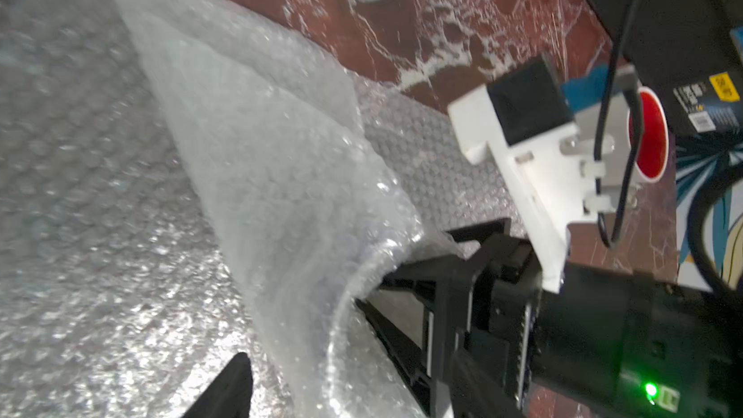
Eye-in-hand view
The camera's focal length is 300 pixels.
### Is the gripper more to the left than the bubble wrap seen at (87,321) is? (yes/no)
No

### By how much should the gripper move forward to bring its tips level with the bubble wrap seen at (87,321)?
Approx. 4.8 centimetres

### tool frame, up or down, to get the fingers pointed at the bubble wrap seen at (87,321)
Down

